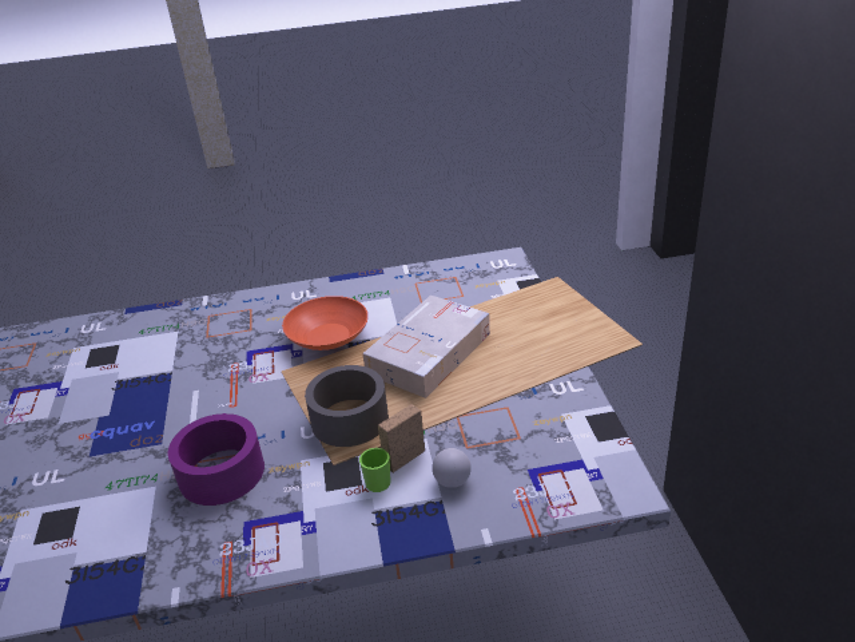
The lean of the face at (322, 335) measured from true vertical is 90 degrees.
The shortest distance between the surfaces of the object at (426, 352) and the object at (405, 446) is 8.0 centimetres.
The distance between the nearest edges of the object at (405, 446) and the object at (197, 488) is 14.0 centimetres.
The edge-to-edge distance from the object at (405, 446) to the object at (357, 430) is 4.2 centimetres.
